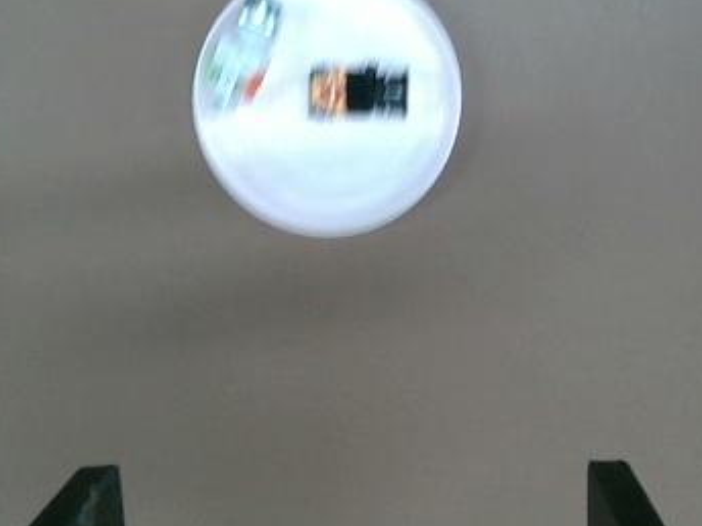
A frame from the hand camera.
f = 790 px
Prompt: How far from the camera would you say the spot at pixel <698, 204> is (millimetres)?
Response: I'd say 545 millimetres.

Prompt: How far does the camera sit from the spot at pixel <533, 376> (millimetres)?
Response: Depth: 590 millimetres.

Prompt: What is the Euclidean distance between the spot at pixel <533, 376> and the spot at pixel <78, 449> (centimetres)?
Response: Estimated: 35.5 centimetres.

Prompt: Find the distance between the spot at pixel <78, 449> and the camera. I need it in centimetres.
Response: About 64.2 centimetres from the camera.

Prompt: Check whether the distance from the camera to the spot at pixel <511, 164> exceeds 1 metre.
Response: Nope

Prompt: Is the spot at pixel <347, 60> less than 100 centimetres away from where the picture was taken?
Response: Yep

